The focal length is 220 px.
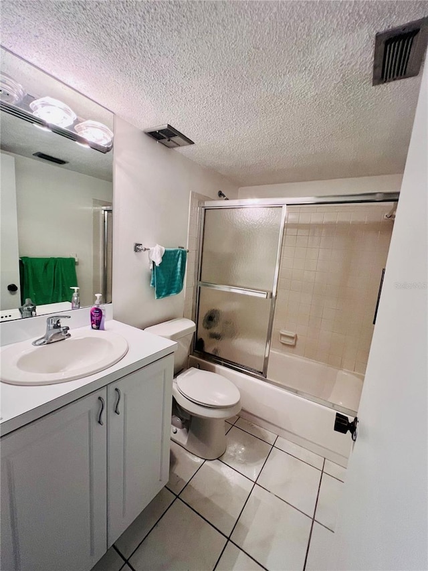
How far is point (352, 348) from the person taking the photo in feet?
7.10

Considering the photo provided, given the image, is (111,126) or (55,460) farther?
(111,126)

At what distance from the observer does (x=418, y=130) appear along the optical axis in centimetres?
55

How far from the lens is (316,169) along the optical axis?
6.29 feet

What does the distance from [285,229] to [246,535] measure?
2.34 m

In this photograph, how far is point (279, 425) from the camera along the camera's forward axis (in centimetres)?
177

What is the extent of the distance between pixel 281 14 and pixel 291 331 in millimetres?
2279

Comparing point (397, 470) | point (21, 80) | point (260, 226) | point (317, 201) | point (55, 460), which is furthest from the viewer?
point (260, 226)

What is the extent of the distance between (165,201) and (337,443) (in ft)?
7.17

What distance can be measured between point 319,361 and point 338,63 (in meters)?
2.28

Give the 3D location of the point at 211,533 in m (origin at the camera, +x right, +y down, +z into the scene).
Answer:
(-0.01, 1.26, 1.13)

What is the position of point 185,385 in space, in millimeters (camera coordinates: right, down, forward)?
(-204, 715, 1593)

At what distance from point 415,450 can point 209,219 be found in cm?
205

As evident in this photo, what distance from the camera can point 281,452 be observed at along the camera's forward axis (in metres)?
1.63

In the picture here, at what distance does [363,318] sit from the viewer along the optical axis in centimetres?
209

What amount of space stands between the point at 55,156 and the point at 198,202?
3.85ft

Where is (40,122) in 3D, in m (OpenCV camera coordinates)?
(-0.83, -0.77, 1.06)

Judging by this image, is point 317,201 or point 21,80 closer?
point 21,80

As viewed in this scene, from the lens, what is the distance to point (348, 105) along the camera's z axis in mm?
1111

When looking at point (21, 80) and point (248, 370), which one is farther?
point (248, 370)

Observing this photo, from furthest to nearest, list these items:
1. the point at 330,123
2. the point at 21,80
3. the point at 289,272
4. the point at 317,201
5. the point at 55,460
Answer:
1. the point at 289,272
2. the point at 317,201
3. the point at 330,123
4. the point at 21,80
5. the point at 55,460

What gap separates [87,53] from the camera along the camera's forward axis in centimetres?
91

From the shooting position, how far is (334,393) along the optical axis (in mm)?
2061
